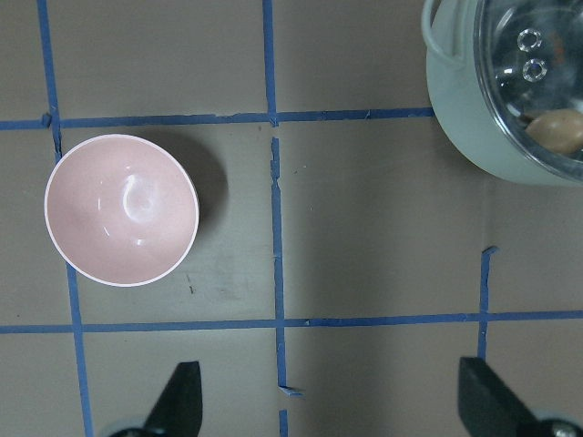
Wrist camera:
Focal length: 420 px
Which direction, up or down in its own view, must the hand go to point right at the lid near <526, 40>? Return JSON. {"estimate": "up"}
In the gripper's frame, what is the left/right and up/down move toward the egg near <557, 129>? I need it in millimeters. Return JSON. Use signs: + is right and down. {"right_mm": 230, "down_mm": -116}
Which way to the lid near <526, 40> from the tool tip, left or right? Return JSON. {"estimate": "right"}
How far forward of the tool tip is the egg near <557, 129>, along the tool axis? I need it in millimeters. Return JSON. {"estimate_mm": 238}
